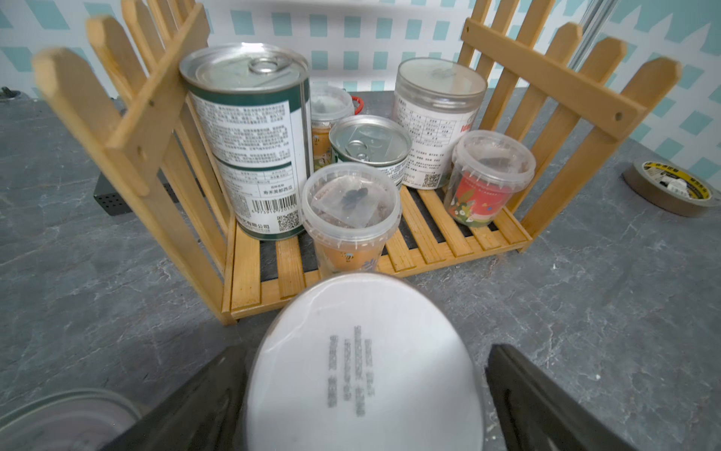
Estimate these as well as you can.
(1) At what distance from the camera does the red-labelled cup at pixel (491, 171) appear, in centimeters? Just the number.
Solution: 20.1
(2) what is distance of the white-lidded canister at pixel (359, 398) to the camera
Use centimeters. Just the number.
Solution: 8.7
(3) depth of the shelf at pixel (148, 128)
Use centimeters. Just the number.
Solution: 10.3
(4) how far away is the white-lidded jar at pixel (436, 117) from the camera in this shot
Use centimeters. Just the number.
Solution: 22.2
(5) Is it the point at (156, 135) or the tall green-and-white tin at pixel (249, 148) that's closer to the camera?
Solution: point at (156, 135)
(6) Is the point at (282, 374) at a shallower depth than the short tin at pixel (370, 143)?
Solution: yes
